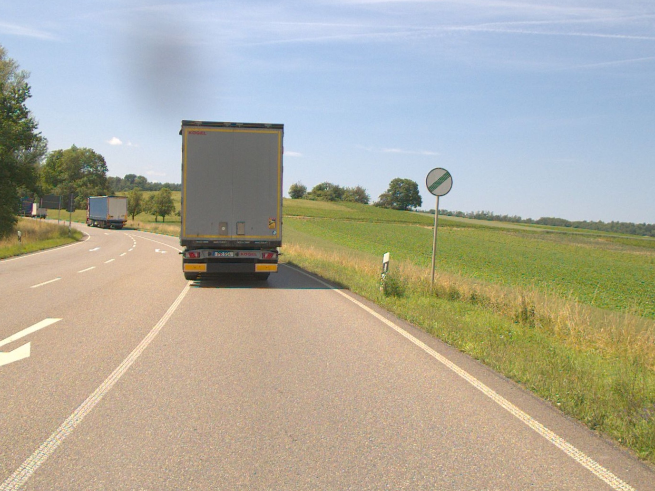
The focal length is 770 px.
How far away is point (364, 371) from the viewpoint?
836 centimetres

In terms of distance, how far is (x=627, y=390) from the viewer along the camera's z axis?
723cm

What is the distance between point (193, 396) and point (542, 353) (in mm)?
4504

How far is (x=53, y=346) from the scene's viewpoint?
9.63 metres

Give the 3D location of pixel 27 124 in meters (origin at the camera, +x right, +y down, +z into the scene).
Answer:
(-22.70, -8.70, 57.37)

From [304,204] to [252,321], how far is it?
6.75 meters

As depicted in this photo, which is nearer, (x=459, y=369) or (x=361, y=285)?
(x=459, y=369)

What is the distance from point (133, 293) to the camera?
1723cm

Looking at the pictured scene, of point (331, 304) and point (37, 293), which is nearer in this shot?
point (331, 304)

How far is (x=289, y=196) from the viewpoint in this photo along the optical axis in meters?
18.9

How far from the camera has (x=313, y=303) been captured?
15628 mm

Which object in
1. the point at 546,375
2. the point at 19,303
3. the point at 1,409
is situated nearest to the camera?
the point at 1,409

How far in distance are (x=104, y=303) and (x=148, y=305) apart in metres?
1.01

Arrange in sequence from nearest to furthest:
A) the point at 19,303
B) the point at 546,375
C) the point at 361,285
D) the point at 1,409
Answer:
the point at 1,409, the point at 546,375, the point at 19,303, the point at 361,285

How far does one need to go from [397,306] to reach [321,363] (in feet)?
19.5

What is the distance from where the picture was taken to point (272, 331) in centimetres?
1131

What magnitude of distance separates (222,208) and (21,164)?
1746 inches

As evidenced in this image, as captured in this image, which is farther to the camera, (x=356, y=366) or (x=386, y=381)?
(x=356, y=366)

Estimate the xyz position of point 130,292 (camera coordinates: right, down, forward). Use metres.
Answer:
(-4.49, 1.02, 17.41)

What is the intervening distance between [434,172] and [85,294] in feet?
26.1

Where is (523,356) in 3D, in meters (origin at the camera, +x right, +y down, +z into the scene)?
(2.26, 1.22, 8.93)

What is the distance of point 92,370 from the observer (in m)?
8.14

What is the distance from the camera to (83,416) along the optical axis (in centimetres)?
618
